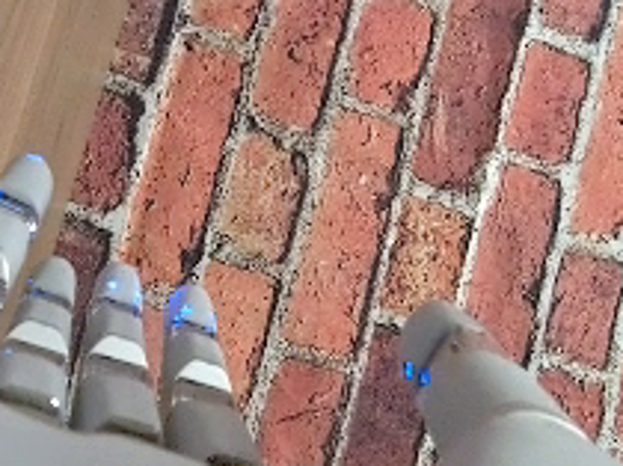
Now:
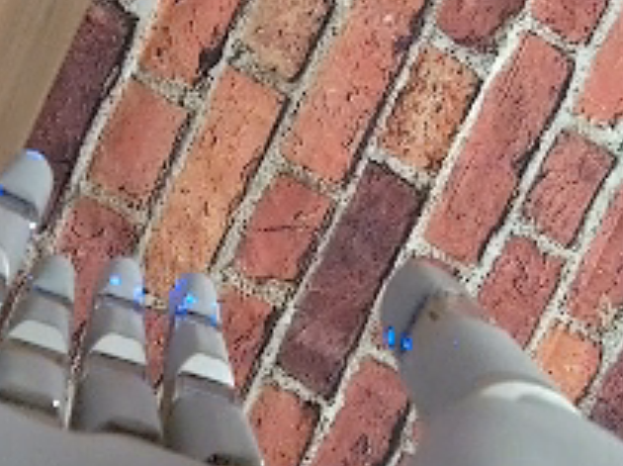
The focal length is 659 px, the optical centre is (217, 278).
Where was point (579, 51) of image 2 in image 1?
[563, 171]
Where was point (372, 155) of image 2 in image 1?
[377, 319]
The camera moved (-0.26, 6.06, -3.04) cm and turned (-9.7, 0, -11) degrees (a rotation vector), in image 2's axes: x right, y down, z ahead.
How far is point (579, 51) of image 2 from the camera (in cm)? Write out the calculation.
Match in image 1: (563, 171)
Lens distortion: small, but non-square pixels can throw off triangulation
Depth ≈ 55.0 cm
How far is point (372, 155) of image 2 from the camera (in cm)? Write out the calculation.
Match in image 1: (377, 319)
Lens distortion: small, but non-square pixels can throw off triangulation
Depth ≈ 55.3 cm
